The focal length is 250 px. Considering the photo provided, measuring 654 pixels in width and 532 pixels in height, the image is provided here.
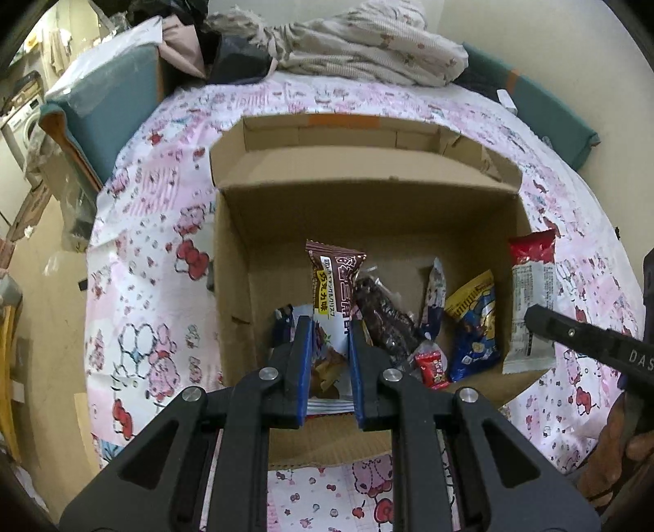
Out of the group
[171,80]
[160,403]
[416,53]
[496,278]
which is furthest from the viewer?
[416,53]

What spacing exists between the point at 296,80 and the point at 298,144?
54.0cm

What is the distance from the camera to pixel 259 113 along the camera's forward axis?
462mm

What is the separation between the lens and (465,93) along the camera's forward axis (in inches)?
31.08

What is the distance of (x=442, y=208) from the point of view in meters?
0.225

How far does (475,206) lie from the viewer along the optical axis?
0.224 meters

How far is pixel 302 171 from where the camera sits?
17.7 centimetres

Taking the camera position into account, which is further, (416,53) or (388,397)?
(416,53)

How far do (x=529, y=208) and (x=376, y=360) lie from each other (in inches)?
20.70

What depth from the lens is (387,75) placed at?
2.245ft

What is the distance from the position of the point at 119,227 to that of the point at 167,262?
0.134 m

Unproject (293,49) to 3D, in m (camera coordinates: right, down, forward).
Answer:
(-0.132, -0.804, 0.693)

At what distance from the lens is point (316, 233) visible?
24.3cm

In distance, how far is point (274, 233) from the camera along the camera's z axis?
0.228 meters

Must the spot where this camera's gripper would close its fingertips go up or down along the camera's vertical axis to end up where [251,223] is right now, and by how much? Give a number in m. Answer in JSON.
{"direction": "up", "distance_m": 0.067}

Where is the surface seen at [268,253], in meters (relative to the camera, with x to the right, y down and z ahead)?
(-0.061, -0.009, 0.250)

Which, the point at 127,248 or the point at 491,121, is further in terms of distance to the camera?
the point at 491,121

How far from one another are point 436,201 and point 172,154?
0.421 metres

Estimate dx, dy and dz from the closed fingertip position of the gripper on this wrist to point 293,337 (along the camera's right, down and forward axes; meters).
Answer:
(-0.030, 0.028, 0.075)

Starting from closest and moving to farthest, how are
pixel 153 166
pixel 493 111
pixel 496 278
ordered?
pixel 496 278, pixel 153 166, pixel 493 111

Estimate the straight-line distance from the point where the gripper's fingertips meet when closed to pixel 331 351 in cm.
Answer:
2.2

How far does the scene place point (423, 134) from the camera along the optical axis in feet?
1.069

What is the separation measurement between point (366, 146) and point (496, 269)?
0.773ft

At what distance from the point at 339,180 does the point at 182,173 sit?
321 mm

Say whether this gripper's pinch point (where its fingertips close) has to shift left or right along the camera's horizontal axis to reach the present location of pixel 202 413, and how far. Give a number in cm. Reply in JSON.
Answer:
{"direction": "left", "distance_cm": 3.8}

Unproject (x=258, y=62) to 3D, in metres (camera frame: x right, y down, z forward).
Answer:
(-0.226, -0.644, 0.603)

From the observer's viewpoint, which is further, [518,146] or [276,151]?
[518,146]
